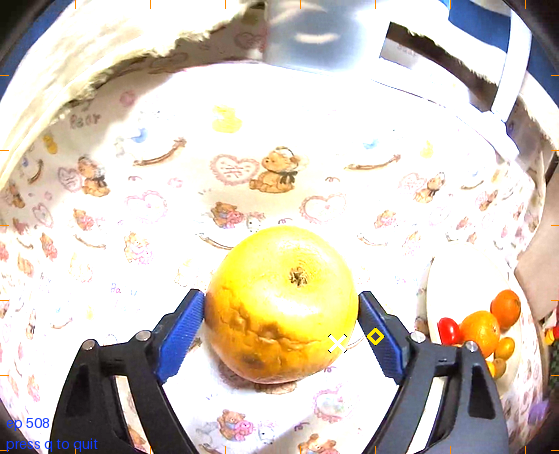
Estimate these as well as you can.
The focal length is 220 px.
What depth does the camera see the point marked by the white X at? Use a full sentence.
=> The range from the camera to the point marked by the white X is 3.4 inches.
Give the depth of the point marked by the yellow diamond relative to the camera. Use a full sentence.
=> Along the camera's viewing axis, the point marked by the yellow diamond is 3.2 inches out.
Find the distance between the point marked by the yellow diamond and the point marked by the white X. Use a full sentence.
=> A straight line from the point marked by the yellow diamond to the point marked by the white X would be 0.7 inches long.
